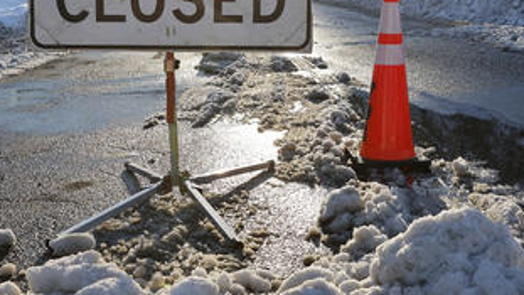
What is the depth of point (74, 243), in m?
3.10
